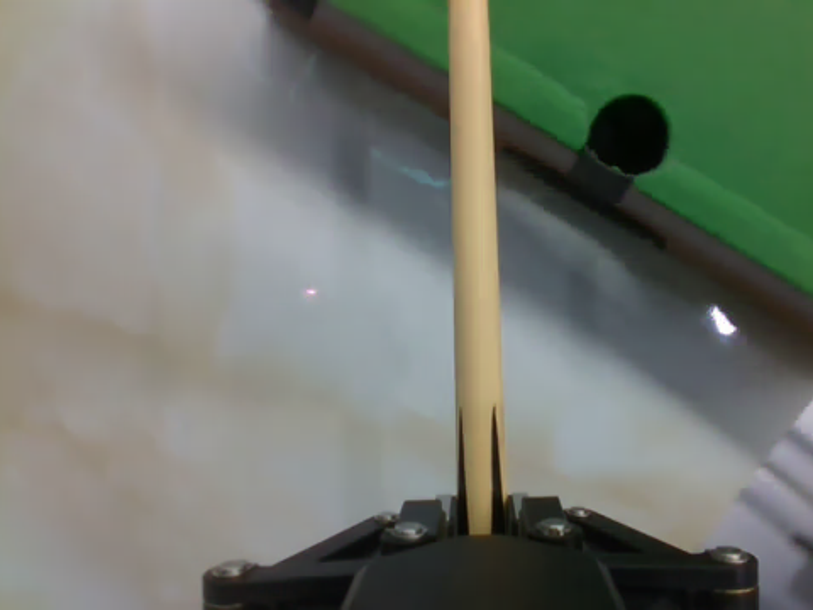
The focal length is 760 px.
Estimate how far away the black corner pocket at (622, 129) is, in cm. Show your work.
Physical size ≈ 3.4 cm
Opposite edges: (597, 117), (667, 152)
Size in pixels = sqrt((667 - 597)^2 + (152 - 117)^2) = 78 px
Depth = focal length * physical size / size in pixels = 760 * 3.4 / 78 = 33.1 cm
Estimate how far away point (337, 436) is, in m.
0.396
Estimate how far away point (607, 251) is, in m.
0.391
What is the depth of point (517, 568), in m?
0.111
